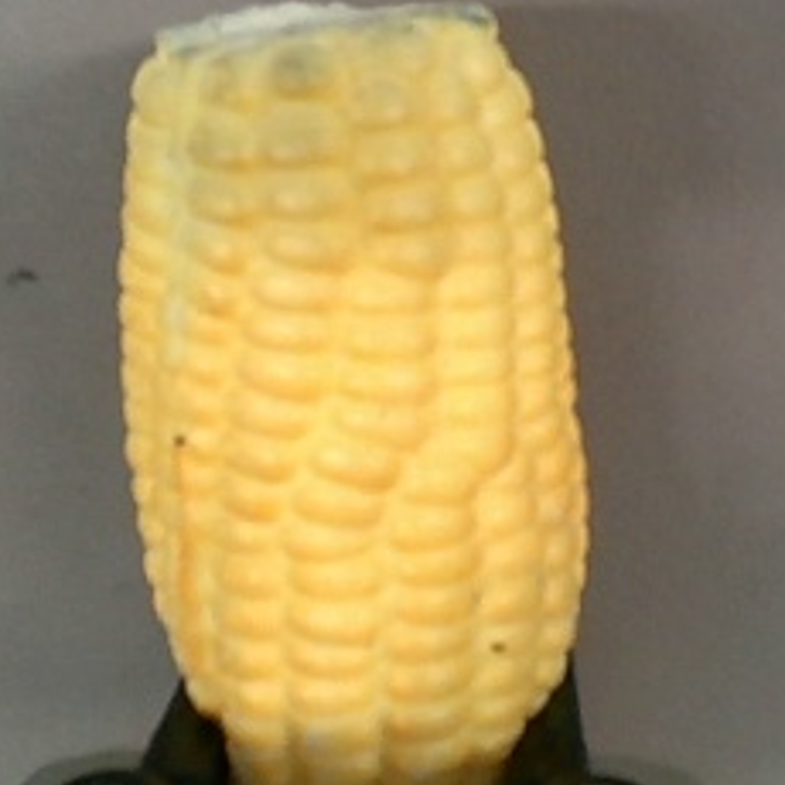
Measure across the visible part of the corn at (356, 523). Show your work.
True span ≈ 4.3 cm
Edges: (144, 545), (585, 501)
Span in the image = √((585 − 144)² + (545 − 501)²) = 443 px
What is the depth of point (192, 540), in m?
0.121
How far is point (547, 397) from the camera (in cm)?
12.6
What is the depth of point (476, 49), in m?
0.121
